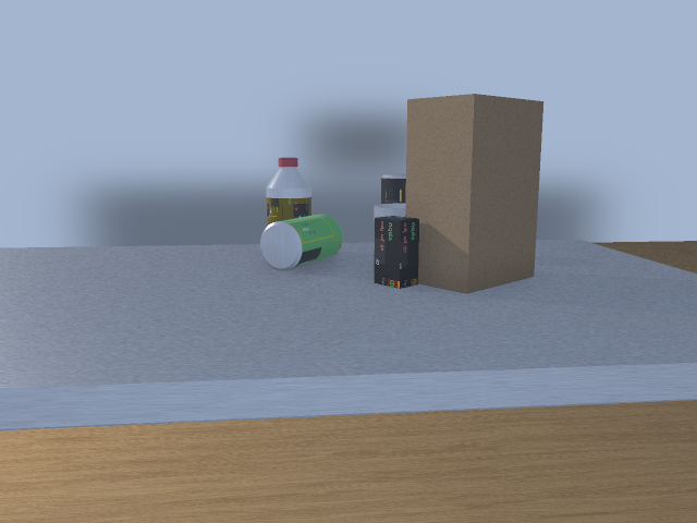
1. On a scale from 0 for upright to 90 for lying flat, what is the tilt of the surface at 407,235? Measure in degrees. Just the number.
0
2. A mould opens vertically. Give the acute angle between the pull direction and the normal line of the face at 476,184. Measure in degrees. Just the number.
90
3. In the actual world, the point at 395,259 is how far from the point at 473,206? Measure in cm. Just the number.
10.7
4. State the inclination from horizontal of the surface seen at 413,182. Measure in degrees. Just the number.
90
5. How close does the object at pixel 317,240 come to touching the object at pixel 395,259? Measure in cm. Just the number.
11.0
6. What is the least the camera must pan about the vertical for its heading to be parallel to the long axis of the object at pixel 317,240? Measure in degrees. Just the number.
27
